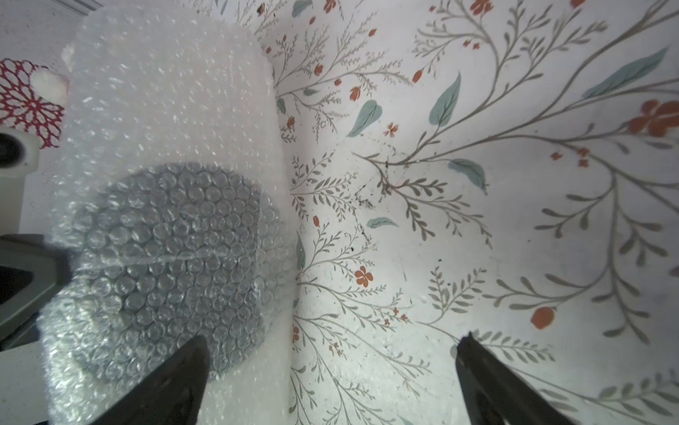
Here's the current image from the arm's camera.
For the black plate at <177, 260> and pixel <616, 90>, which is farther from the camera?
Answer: the black plate at <177, 260>
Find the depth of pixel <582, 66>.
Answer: roughly 129 millimeters
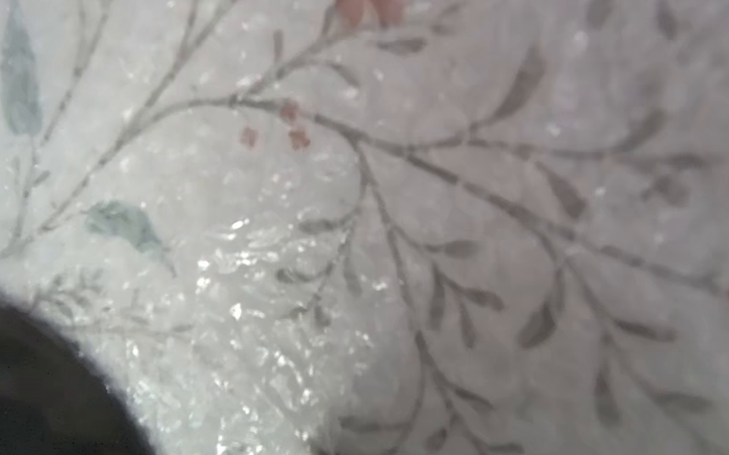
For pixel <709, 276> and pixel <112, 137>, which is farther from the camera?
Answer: pixel <112, 137>
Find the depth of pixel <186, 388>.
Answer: roughly 107 millimeters
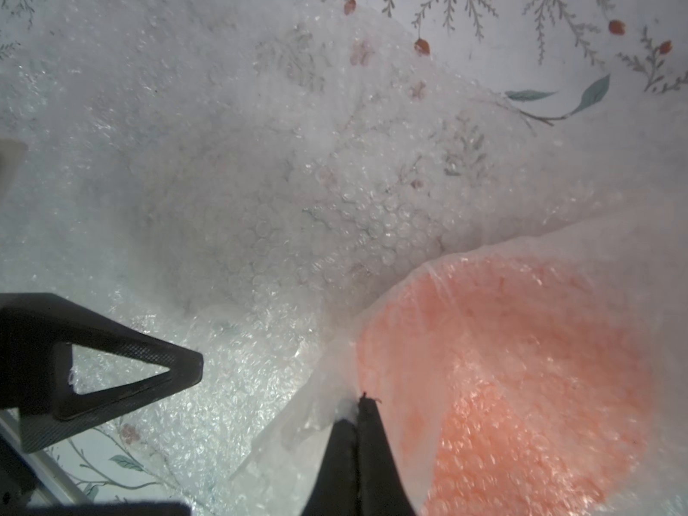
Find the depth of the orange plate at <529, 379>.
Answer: roughly 165 millimeters
